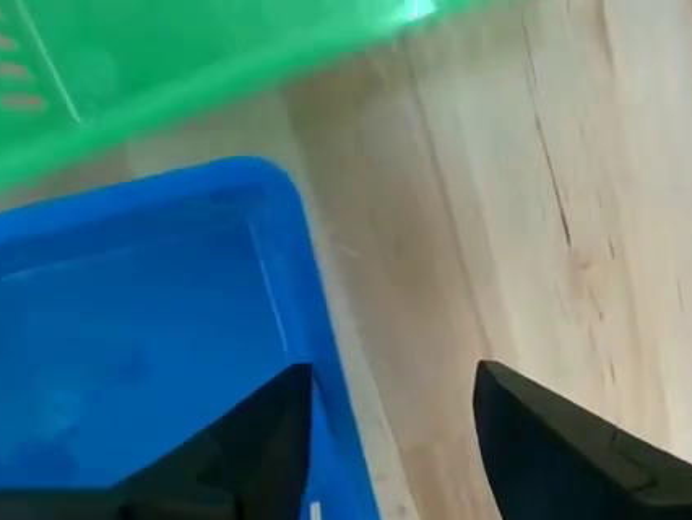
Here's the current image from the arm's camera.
### Of right or left, which half of the picture contains the part of the blue basket at (65, 343)?
Left.

### For a grab at the centre of this view, which way would the grab be too far relative to the blue basket at (65, 343), left or right?
Right.

